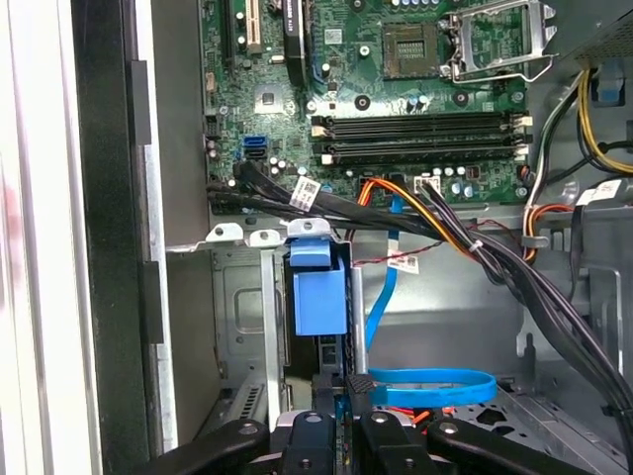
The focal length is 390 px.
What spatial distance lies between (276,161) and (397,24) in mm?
139

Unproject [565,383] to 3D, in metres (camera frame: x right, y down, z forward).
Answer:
(0.177, 0.100, 0.274)

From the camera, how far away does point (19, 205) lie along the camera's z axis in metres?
0.133

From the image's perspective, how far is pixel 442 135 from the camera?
0.290 metres

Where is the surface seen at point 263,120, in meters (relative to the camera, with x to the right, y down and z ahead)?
(-0.038, -0.092, 0.297)

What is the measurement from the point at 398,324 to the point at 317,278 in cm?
18.0

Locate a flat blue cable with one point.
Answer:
(425,387)

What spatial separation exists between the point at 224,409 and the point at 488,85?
310 mm

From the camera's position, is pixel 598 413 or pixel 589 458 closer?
pixel 589 458

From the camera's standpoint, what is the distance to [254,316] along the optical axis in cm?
31.5

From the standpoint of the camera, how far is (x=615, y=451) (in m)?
0.219

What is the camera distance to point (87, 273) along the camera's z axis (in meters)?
0.143

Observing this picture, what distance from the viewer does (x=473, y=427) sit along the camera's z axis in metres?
0.106

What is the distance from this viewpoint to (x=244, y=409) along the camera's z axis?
267 millimetres

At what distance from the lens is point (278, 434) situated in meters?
0.114

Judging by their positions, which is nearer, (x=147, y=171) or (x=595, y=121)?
(x=147, y=171)

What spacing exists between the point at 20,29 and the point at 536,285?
0.261m

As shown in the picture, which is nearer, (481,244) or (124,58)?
(124,58)
